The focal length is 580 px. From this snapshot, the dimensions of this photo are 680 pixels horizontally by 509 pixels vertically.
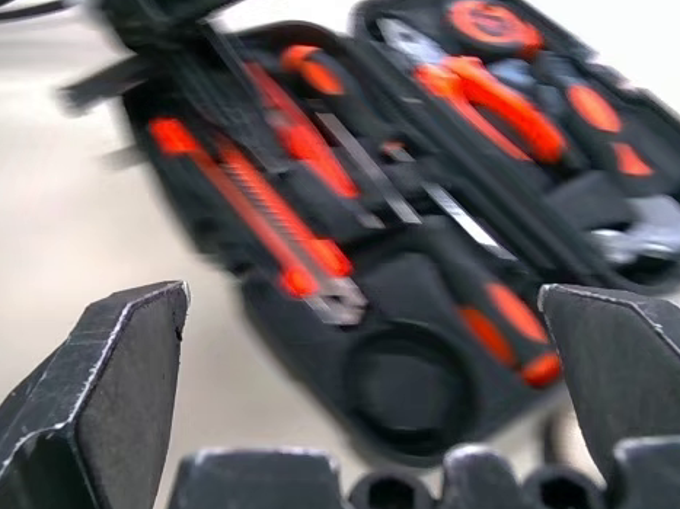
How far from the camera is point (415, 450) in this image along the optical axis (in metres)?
0.21

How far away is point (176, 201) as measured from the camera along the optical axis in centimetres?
24.7

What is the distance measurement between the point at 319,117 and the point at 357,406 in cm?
15.5

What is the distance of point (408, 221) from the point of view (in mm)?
267

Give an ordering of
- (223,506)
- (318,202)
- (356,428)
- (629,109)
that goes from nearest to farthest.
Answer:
1. (223,506)
2. (356,428)
3. (318,202)
4. (629,109)

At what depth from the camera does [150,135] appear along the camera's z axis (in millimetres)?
265

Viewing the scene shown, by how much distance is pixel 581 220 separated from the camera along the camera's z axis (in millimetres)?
286

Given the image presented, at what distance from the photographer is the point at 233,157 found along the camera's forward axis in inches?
10.49

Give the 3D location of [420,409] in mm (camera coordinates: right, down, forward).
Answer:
(31, 59, 217)

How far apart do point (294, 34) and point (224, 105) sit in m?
0.07

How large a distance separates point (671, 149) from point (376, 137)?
0.565ft

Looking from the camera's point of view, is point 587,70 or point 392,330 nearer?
point 392,330

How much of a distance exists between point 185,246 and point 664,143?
0.889 feet

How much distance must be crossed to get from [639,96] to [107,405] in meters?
0.37

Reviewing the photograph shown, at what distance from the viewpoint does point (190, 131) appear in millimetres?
271

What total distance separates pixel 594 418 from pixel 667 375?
2.0cm

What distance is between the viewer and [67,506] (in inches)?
2.32

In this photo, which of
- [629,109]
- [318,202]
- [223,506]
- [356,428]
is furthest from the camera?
[629,109]

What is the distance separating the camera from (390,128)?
11.81 inches

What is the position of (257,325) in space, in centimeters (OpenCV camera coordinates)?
(-3.3, 2.8, 22.6)

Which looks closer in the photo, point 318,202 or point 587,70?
point 318,202

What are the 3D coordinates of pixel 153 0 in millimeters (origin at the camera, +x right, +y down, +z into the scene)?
(-74, -101, 230)

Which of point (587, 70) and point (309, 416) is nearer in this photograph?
point (309, 416)
